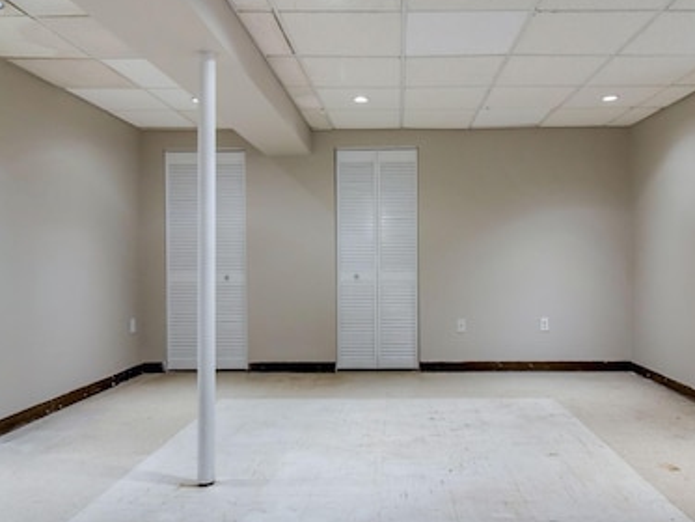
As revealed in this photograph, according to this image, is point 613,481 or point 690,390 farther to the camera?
point 690,390

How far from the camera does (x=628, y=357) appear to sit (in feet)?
19.6

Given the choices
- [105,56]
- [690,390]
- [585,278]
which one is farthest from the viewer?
[585,278]

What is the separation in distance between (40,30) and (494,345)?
14.9ft

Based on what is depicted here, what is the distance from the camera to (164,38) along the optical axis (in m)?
2.91

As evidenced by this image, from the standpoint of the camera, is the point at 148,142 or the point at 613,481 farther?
the point at 148,142

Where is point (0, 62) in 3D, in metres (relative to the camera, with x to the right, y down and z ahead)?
(-2.08, -1.19, 3.72)

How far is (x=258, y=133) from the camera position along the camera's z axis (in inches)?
200

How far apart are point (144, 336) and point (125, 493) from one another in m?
3.33

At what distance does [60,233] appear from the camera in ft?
14.5

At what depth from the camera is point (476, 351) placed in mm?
6010

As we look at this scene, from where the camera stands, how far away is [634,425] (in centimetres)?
398

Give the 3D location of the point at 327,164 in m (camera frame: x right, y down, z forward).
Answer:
(-0.20, -0.92, 6.05)

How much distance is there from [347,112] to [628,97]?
219 centimetres

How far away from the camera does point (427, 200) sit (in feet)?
19.8

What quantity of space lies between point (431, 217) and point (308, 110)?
1.61 meters

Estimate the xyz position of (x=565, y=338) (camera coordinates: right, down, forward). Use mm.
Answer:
(2057, 735, 5984)

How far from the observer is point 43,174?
420 centimetres

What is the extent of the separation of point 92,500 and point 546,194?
15.7 feet

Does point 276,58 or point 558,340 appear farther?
point 558,340

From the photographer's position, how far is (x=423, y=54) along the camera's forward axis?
151 inches

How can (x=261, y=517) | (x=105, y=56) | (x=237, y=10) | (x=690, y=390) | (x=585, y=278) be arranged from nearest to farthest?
(x=261, y=517) → (x=237, y=10) → (x=105, y=56) → (x=690, y=390) → (x=585, y=278)

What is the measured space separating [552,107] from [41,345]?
4.28 metres
